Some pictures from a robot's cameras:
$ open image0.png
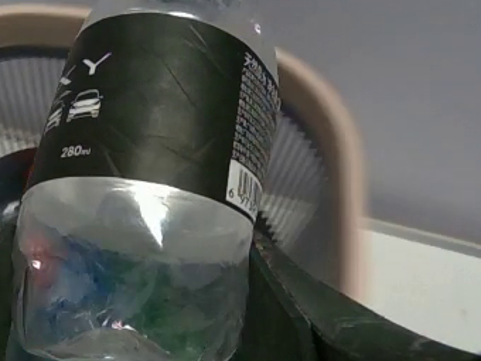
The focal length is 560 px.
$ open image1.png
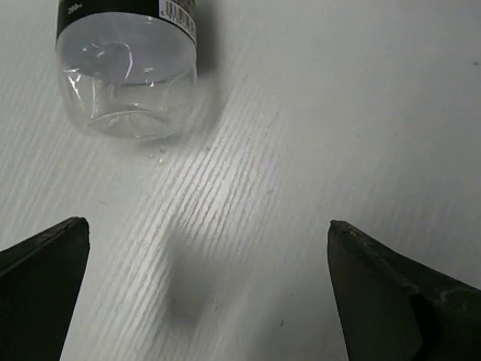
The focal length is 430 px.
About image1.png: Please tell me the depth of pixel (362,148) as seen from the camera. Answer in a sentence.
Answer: Relative to the camera, pixel (362,148) sits at a depth of 20.6 centimeters.
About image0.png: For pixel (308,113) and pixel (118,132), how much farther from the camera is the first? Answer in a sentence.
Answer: The camera's distance to pixel (308,113) is greater than its distance to pixel (118,132) by 16.4 centimeters.
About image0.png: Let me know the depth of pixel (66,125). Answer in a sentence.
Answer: From where the picture was taken, pixel (66,125) is about 13.9 centimeters away.
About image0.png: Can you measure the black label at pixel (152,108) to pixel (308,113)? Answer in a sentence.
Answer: From the black label at pixel (152,108) to pixel (308,113) it is 17.2 centimeters.
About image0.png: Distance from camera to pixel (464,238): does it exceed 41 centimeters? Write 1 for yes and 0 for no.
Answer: 1
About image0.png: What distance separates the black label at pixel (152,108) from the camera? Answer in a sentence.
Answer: Seen from the camera, the black label at pixel (152,108) lies at a depth of 13.6 centimeters.
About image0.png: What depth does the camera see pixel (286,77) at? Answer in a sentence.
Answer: Pixel (286,77) sits 29.9 centimeters from the camera.
